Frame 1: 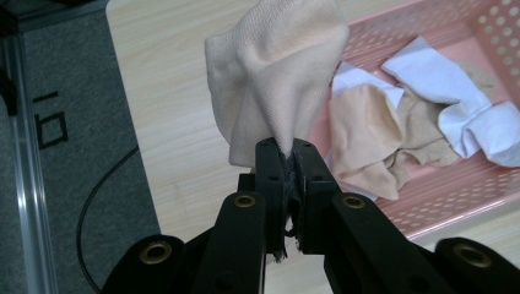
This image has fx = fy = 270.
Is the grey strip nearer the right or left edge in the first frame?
left
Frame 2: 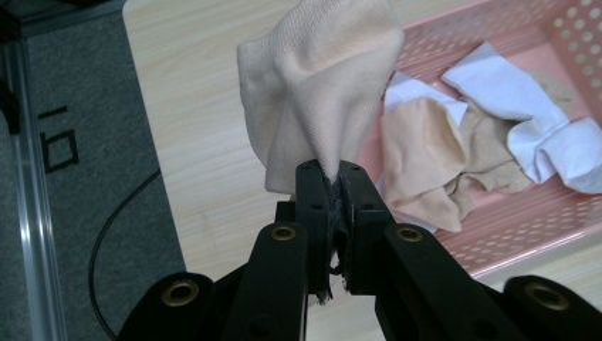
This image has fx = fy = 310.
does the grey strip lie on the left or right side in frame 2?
left
